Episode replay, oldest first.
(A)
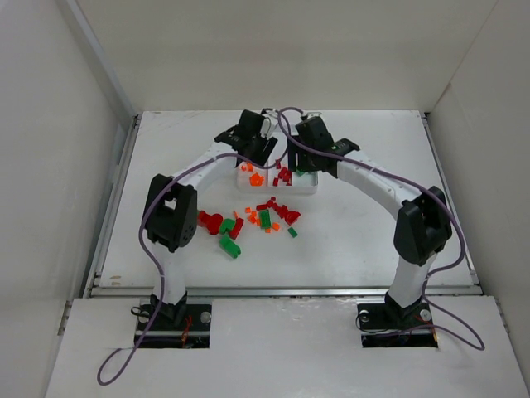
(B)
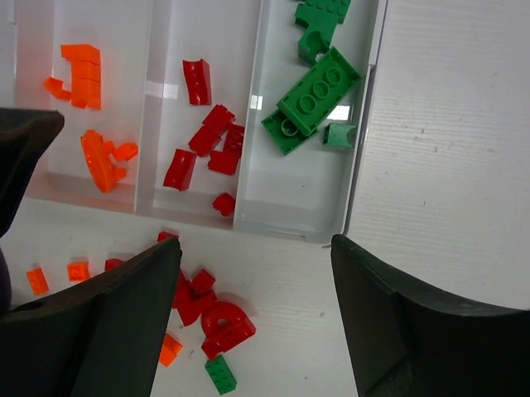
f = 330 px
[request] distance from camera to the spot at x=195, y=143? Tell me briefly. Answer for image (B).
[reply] 10.3 in, roughly.
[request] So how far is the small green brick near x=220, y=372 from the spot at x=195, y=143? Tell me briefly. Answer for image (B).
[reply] Close to 8.1 in.
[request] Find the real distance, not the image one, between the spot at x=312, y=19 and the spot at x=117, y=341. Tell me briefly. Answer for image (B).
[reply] Best guess: 9.5 in.
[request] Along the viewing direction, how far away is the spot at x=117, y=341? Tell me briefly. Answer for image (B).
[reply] Maybe 3.4 in.
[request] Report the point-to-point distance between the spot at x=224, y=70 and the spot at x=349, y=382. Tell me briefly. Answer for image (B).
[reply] ~11.7 in
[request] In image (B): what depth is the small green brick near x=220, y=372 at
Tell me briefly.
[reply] Roughly 11.6 in.
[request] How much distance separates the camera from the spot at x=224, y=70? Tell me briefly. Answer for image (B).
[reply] 10.4 in.
